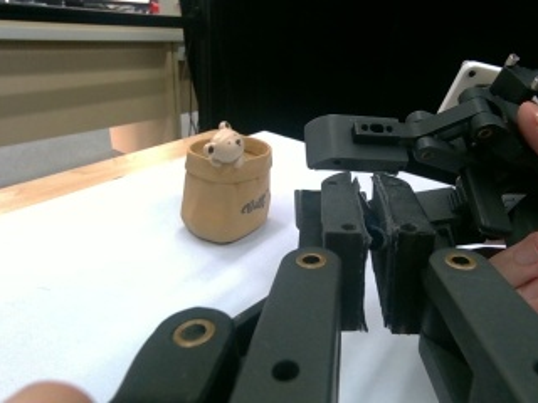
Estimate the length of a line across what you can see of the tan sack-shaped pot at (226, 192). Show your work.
True size ≈ 7.4 cm
Edges: (185, 184), (269, 192)
Apparent size = sqrt((269 - 185)^2 + (192 - 184)^2) = 84 px
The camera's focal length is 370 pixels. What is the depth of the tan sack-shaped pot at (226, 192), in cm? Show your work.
Distance from the camera = focal length * true size / apparent size = 370 * 7.4 / 84 = 32.6 cm
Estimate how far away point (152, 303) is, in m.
0.258
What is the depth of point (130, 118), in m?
1.672
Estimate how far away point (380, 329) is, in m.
0.260
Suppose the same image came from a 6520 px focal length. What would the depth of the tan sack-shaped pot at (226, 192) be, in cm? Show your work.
Distance from the camera = focal length * true size / apparent size = 6520 * 7.4 / 84 = 574.4 cm
